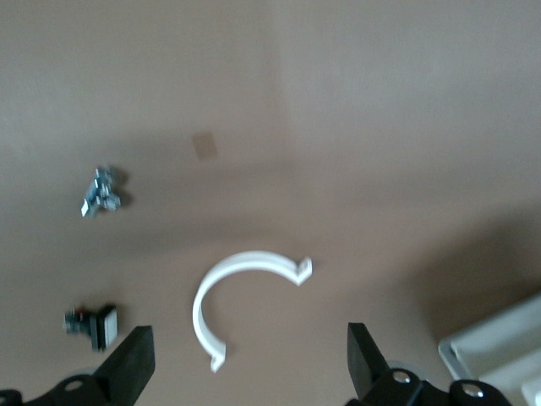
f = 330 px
1. Where in the image can you see the white curved clip?
(215, 277)
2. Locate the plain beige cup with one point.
No plain beige cup visible.
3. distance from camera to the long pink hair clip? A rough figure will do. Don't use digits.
No long pink hair clip visible.
